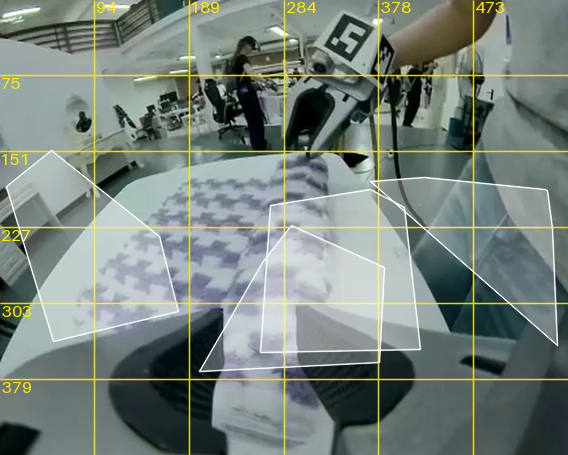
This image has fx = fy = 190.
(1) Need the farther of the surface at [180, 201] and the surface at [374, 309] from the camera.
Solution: the surface at [180, 201]
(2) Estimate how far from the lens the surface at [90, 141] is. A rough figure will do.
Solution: ~301 cm
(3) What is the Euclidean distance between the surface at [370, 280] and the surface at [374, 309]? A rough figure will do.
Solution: ~3 cm
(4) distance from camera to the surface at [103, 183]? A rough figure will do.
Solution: ~331 cm
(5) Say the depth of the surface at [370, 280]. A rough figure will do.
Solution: ~21 cm
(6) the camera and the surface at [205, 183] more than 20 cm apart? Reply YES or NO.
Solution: YES
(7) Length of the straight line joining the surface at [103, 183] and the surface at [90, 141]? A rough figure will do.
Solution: ~107 cm
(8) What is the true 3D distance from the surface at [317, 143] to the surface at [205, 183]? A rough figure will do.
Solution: ~26 cm
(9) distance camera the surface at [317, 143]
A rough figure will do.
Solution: ~25 cm
